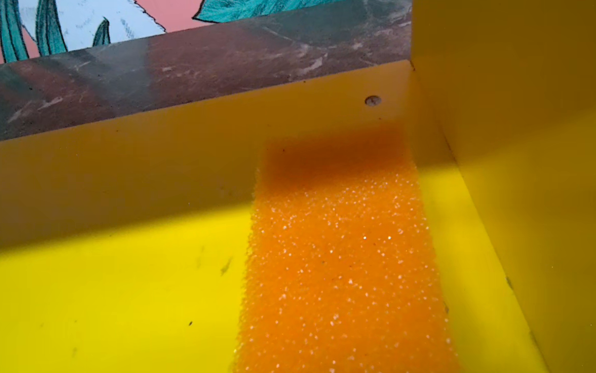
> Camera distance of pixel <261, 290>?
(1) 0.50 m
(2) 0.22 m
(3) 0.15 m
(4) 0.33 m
3
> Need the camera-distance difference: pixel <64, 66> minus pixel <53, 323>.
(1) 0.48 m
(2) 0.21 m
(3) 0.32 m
2
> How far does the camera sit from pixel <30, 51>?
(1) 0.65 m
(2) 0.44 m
2
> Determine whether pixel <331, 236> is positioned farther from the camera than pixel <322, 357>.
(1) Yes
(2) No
1
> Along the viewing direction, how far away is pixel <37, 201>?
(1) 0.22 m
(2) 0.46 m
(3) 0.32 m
1
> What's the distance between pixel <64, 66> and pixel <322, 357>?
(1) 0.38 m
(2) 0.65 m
1
